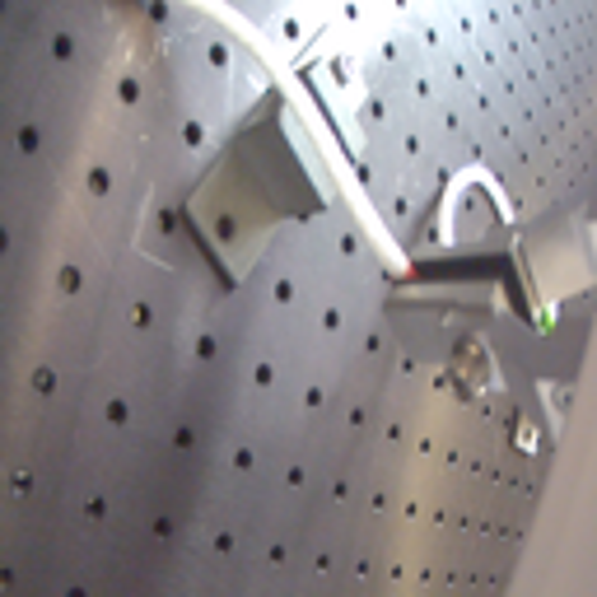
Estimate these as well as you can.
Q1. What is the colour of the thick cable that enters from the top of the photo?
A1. White

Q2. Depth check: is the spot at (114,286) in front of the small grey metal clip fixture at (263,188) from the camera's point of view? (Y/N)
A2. Y.

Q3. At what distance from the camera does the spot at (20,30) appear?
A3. Roughly 12 centimetres.

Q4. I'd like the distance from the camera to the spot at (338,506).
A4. Roughly 20 centimetres.

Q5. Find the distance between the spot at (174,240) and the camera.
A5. Roughly 16 centimetres.

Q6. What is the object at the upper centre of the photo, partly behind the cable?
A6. An angled grey metal bracket

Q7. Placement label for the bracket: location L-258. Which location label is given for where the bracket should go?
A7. The bracket should go to location L-258.

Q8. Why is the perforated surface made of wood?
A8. The perforated surface is not made of wood; it appears to be metal.

